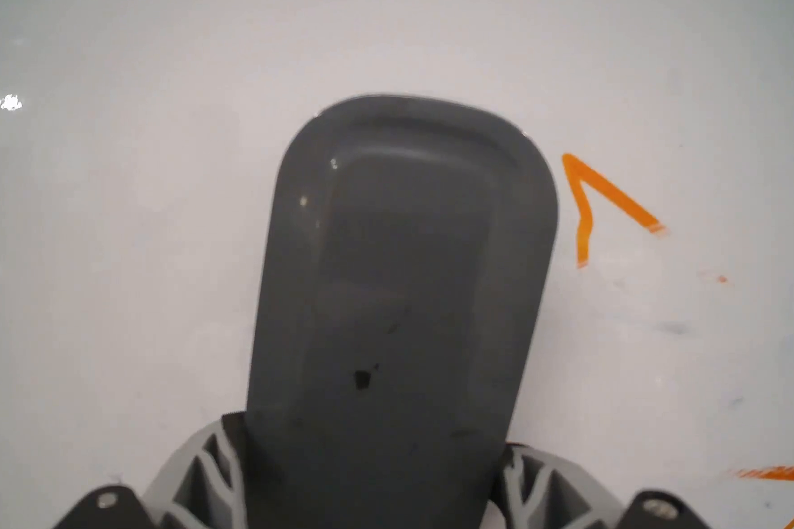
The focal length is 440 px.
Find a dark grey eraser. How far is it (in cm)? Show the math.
Position in the image: (401, 351)
Endpoints: (254, 327), (520, 384)
Size in the image = √((520 − 254)² + (384 − 327)²) = 272 px
True size ≈ 6.2 cm
Distance from the camera = focal length × true size ÷ size in the image = 440 × 6.2 ÷ 272 = 10.0 cm
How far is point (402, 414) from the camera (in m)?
0.098
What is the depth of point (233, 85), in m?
0.109
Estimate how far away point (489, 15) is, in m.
0.096
